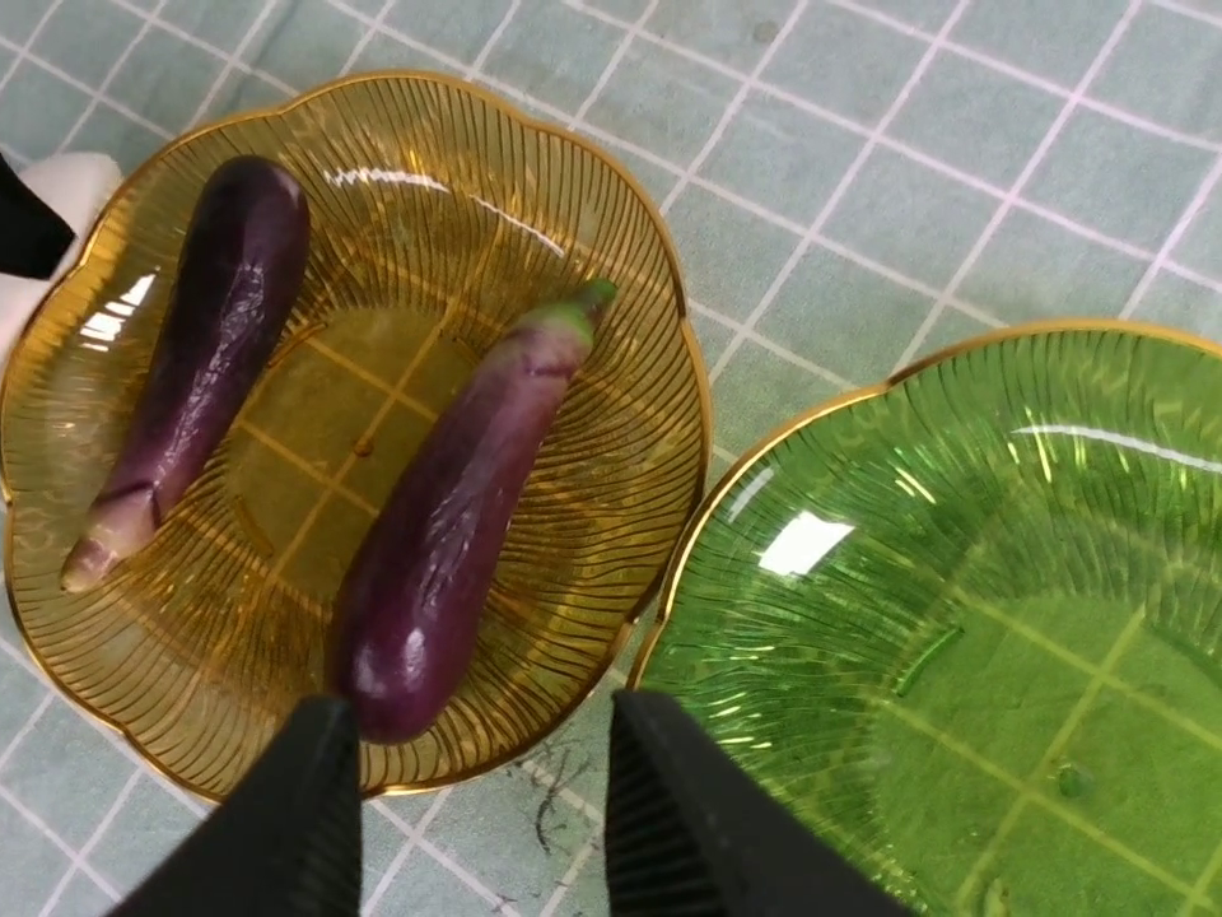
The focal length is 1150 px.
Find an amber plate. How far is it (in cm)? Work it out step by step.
Pixel: (475, 208)
Edge pixels: (145, 757), (562, 130)
Apparent size = √((562 - 145)² + (757 - 130)²) = 753 px
Physical size ≈ 24.5 cm
Depth = focal length · physical size / apparent size = 1150 · 24.5 / 753 = 37.4 cm
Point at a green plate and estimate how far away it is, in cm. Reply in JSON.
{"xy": [940, 641], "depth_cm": 34.7}
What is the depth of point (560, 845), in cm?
36.4
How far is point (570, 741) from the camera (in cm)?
37.0
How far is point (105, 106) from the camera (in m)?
0.483
